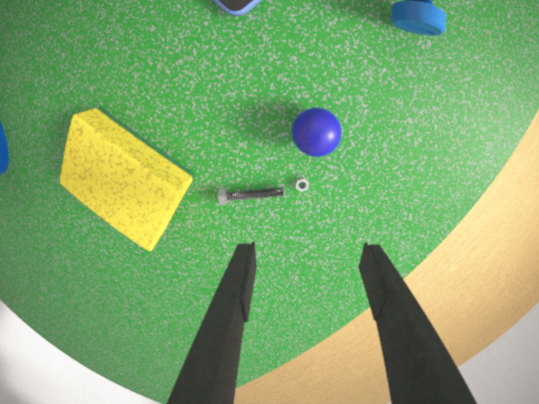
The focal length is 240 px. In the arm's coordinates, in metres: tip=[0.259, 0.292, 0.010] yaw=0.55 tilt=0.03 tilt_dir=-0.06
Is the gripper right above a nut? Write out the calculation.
Nut: pixel (302, 187)
Spot straight below the gripper: (299, 180)
Gap right in the image ≈ 0.002 m
Gap up in the image ≈ -0.006 m
Image right, in the arm's axes = (cos(yaw), sin(yaw)) = (cos(0.55), sin(0.55)) = (0.853, 0.523)
Image up, in the arm's axes = (-sin(yaw), cos(yaw)) = (-0.523, 0.853)
Move = gap right · image right + gap up · image up = 0.002 · (0.853, 0.523) + (-0.006) · (-0.523, 0.853) = (0.005, -0.004) m
Goal = tip + move = (0.259, 0.292) + (0.005, -0.004) = (0.264, 0.288) m
Distance to move = √(0.005² + (-0.004)²) = 0.006 m
Lined up (within 0.02 m)? 0.006 < 0.02, so yes
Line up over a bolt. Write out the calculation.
Bolt: pixel (248, 195)
Spot straight below the gripper: (299, 180)
Gap right in the image ≈ -0.040 m
Gap up in the image ≈ -0.010 m
Image right, in the arm's axes = (cos(yaw), sin(yaw)) = (cos(0.55), sin(0.55)) = (0.853, 0.523)
Image up, in the arm's axes = (-sin(yaw), cos(yaw)) = (-0.523, 0.853)
Move = gap right · image right + gap up · image up = -0.040 · (0.853, 0.523) + (-0.010) · (-0.523, 0.853) = (-0.029, -0.029) m
Goal = tip + move = (0.259, 0.292) + (-0.029, -0.029) = (0.230, 0.263) m
Distance to move = √((-0.029)² + (-0.029)²) = 0.041 m
Already lined up (within 0.02 m)? 0.041 ≥ 0.02, so no
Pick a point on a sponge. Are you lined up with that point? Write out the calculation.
Sponge: pixel (123, 176)
Spot straight below the gripper: (299, 180)
Gap right in the image ≈ -0.130 m
Gap up in the image ≈ 0.019 m
Image right, in the arm's axes = (cos(yaw), sin(yaw)) = (cos(0.55), sin(0.55)) = (0.853, 0.523)
Image up, in the arm's axes = (-sin(yaw), cos(yaw)) = (-0.523, 0.853)
Move = gap right · image right + gap up · image up = -0.130 · (0.853, 0.523) + 0.019 · (-0.523, 0.853) = (-0.121, -0.052) m
Goal = tip + move = (0.259, 0.292) + (-0.121, -0.052) = (0.138, 0.240) m
Distance to move = √((-0.121)² + (-0.052)²) = 0.132 m
Lined up (within 0.02 m)? 0.132 ≥ 0.02, so no
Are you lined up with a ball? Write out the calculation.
Ball: pixel (316, 131)
Spot straight below the gripper: (299, 180)
Gap right in the image ≈ 0.007 m
Gap up in the image ≈ 0.045 m
Image right, in the arm's axes = (cos(yaw), sin(yaw)) = (cos(0.55), sin(0.55)) = (0.853, 0.523)
Image up, in the arm's axes = (-sin(yaw), cos(yaw)) = (-0.523, 0.853)
Move = gap right · image right + gap up · image up = 0.007 · (0.853, 0.523) + 0.045 · (-0.523, 0.853) = (-0.018, 0.042) m
Goal = tip + move = (0.259, 0.292) + (-0.018, 0.042) = (0.241, 0.334) m
Distance to move = √((-0.018)² + 0.042²) = 0.046 m
Lined up (within 0.02 m)? 0.046 ≥ 0.02, so no
